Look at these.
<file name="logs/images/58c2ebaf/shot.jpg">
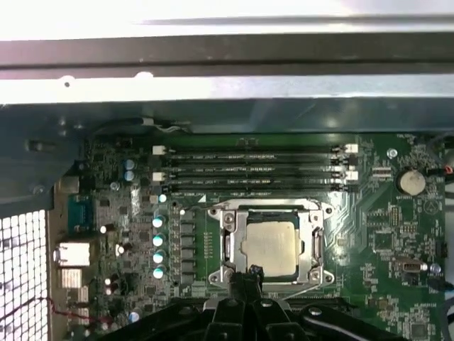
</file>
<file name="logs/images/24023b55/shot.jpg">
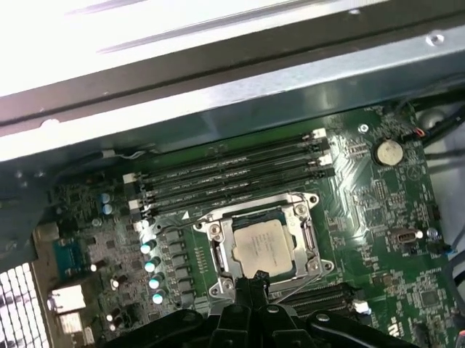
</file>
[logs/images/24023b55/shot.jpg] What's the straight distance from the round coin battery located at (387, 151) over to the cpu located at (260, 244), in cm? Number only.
12.4
